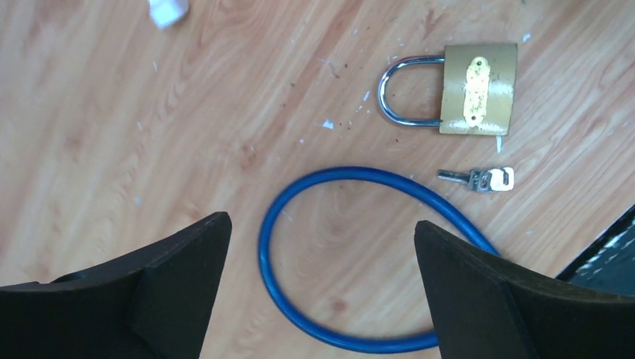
Q: Does the brass padlock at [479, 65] appear on the left or right relative to the tool tip?
A: right
Q: Horizontally speaking, is the small key right of the tool tip? Return a boolean.
A: true
Q: Approach-axis distance from fingertips to the small key, please. (in cm) Leave out the unit.
A: 8.6
